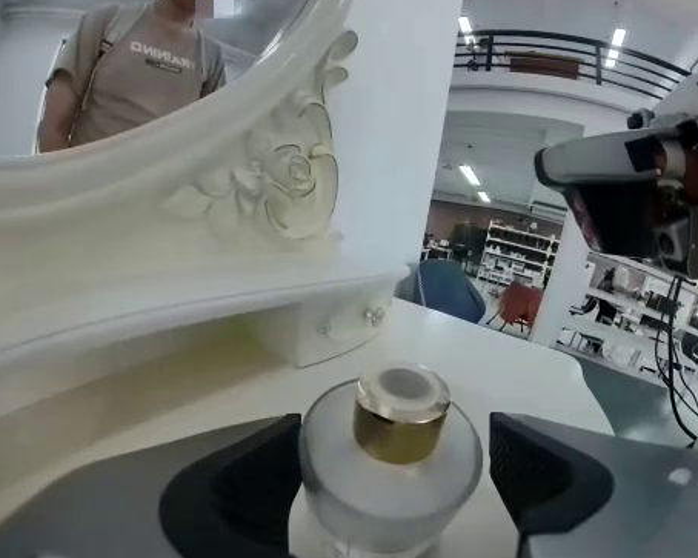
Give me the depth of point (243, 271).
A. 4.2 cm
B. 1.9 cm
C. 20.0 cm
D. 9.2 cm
C
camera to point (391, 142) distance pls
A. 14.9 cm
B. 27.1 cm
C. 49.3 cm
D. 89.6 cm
C
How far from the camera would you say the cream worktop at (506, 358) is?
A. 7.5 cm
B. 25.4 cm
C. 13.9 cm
B
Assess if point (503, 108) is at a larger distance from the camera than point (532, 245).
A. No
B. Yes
A
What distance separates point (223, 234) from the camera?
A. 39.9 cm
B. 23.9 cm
B
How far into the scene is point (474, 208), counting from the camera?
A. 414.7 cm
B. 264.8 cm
A
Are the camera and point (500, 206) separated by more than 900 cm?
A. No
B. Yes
A
